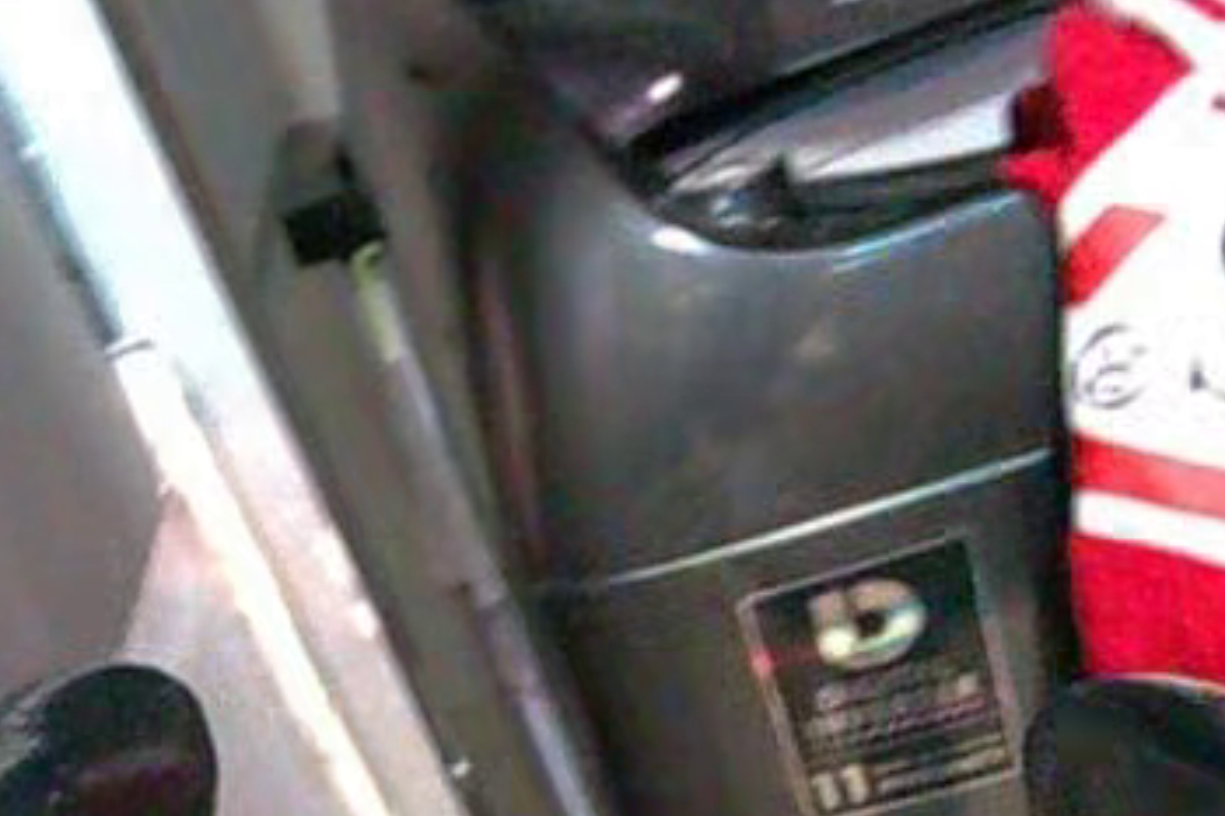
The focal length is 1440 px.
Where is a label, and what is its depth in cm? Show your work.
Position in the image: (873, 663)
Endpoints: (770, 717), (992, 654)
Size in pixels = √((992 - 770)² + (717 - 654)²) = 231 px
Physical size ≈ 5.3 cm
Distance from the camera = focal length × physical size / size in pixels = 1440 × 5.3 / 231 = 33.0 cm
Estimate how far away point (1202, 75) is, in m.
0.275
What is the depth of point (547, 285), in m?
0.309
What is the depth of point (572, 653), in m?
0.345
